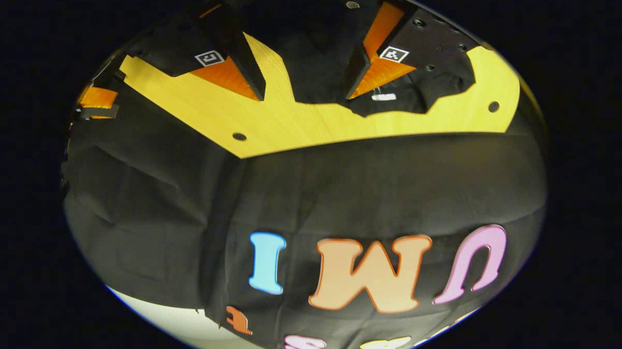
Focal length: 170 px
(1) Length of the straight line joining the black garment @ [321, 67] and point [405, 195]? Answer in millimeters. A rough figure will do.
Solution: 411
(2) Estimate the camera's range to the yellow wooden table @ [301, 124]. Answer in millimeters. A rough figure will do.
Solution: 437
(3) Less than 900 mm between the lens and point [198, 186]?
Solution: yes
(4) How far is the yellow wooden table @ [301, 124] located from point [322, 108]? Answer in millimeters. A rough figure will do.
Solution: 92
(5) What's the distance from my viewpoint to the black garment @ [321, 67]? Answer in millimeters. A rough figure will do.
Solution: 240
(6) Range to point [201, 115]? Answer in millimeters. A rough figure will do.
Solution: 392
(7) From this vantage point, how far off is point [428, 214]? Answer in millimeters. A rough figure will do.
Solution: 354
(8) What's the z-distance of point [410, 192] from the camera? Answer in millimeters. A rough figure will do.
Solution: 399
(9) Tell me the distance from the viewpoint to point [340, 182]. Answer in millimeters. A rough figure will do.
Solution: 494
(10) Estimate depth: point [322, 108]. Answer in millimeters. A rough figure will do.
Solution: 367
